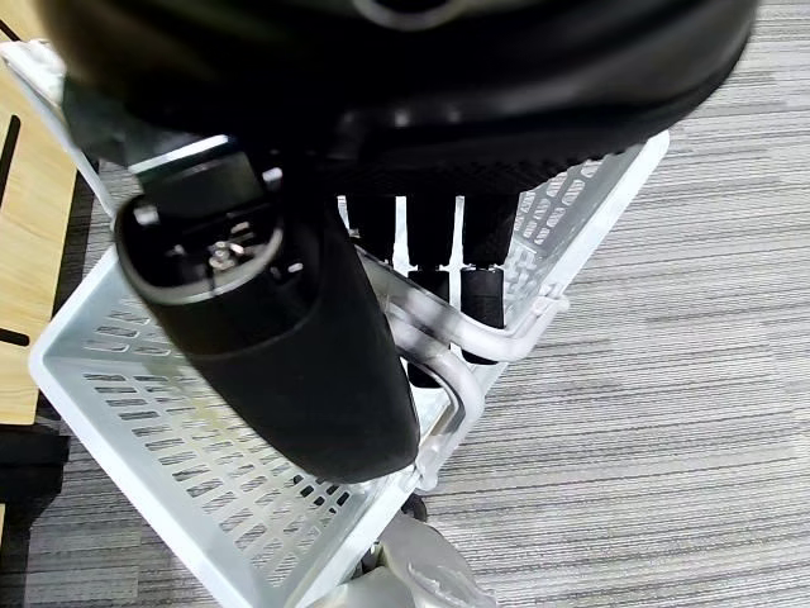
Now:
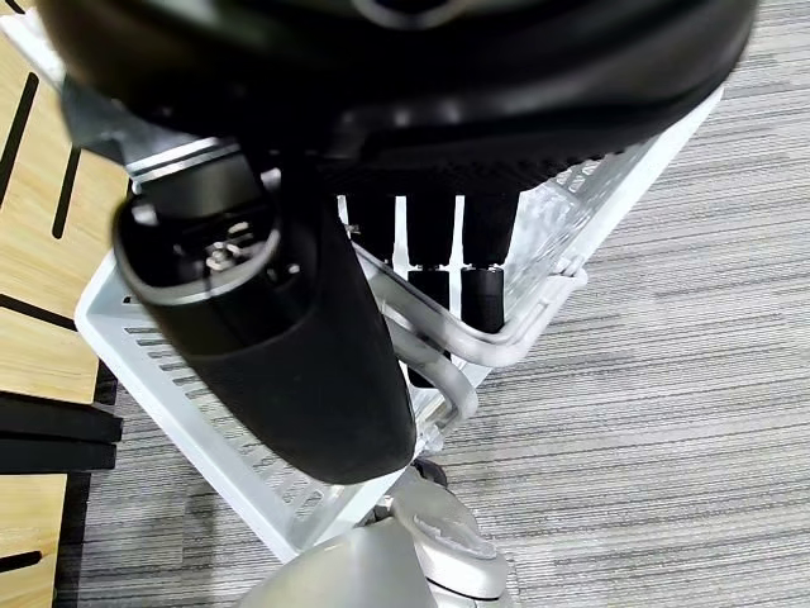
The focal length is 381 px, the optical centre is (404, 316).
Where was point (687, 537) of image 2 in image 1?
[668, 574]
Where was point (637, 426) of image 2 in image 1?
[623, 458]
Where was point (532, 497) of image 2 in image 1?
[514, 531]
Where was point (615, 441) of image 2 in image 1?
[601, 473]
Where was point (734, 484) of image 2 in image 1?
[715, 520]
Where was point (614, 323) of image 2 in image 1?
[603, 348]
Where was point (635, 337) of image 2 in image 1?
[625, 364]
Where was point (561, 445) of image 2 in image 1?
[546, 476]
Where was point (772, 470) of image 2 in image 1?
[753, 506]
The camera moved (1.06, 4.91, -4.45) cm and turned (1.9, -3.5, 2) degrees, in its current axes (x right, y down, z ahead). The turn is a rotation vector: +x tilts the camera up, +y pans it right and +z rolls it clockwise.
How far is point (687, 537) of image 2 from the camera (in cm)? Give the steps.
Same point in image 1: (668, 574)
Lens distortion: small
Corrected for the turn = (668, 574) rotated by (-1.9, 3.5, -2) degrees = (721, 595)
Shift in y = 595 - 537 = 58 px
Pixels from centre = 595 - 316 = 279 px
Depth = (focal length × move down - pixels from centre × move ahead) / shift = (381 × 4.91 - 279 × (-4.45)) / 58 = (1870.71 - (-1241.55)) / 58 = 3112.26 / 58 = 53.7 cm
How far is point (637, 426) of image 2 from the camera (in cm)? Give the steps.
Same point in image 1: (623, 458)
Lens distortion: small
Corrected for the turn = (623, 458) rotated by (-1.9, 3.5, -2) degrees = (664, 470)
Shift in y = 470 - 426 = 44 px
Pixels from centre = 470 - 316 = 154 px
Depth = (focal length × move down - pixels from centre × move ahead) / shift = (381 × 4.91 - 154 × (-4.45)) / 44 = (1870.71 - (-685.3)) / 44 = 2556.01 / 44 = 58.1 cm
